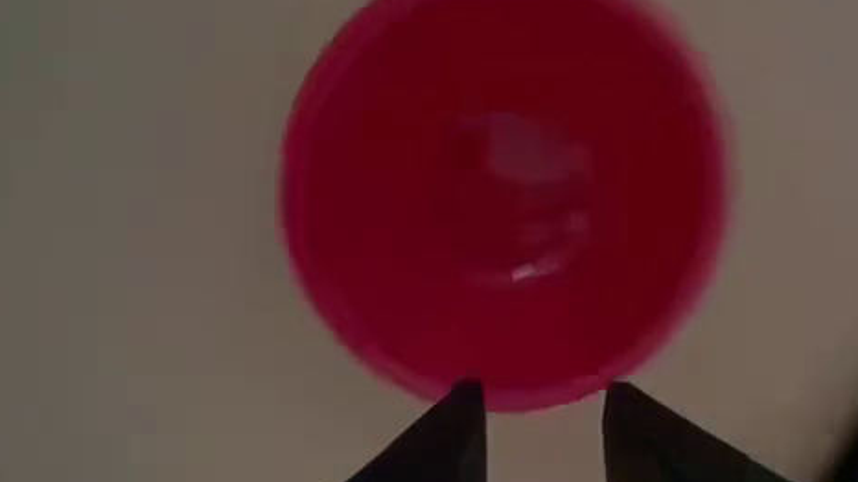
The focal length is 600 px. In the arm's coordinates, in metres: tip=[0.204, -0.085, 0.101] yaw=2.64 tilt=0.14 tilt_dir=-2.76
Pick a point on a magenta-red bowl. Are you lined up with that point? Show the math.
Magenta-red bowl: pixel (505, 212)
Where the gripper would land: (493, 292)
Offset right in the image ≈ 0.004 m
Offset up in the image ≈ 0.025 m
Image right, in the arm's axes = (cos(yaw), sin(yaw)) = (cos(2.64), sin(2.64)) = (-0.877, 0.481)
Image up, in the arm's axes = (-sin(yaw), cos(yaw)) = (-0.481, -0.877)
Move = offset right × image right + offset up × image up = 0.004 × (-0.877, 0.481) + 0.025 × (-0.481, -0.877) = (-0.016, -0.020) m
Target = tip + move = (0.204, -0.085) + (-0.016, -0.020) = (0.188, -0.105) m
Length of the move = √((-0.016)² + (-0.020)²) = 0.026 m
Lined up (within 0.02 m)? 0.026 ≥ 0.02, so no
